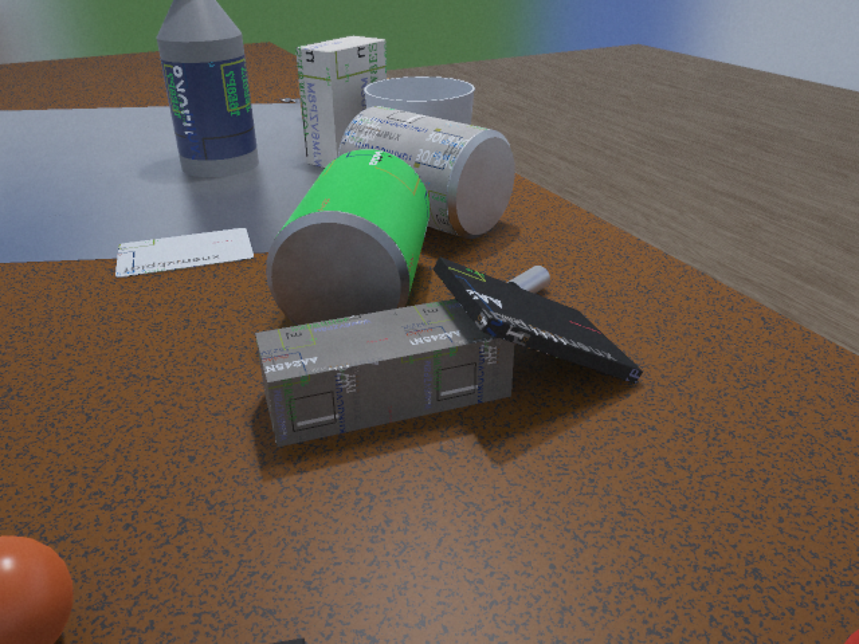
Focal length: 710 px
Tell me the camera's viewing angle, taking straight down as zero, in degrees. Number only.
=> 60
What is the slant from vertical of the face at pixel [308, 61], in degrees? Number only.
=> 0
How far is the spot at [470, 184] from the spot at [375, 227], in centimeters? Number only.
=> 13.6
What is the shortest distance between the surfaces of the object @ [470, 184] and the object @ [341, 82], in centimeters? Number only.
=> 7.5
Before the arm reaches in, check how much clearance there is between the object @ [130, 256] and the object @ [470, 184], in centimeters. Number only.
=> 7.6
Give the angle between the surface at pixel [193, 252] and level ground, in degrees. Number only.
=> 0
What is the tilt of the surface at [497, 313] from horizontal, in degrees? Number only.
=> 28
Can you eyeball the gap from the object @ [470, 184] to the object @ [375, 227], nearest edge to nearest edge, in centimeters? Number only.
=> 1.5
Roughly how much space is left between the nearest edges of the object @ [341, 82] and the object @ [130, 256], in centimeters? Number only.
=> 13.7
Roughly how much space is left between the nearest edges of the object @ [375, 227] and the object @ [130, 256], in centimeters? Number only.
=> 5.1
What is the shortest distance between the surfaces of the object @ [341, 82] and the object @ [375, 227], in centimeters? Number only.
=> 17.2
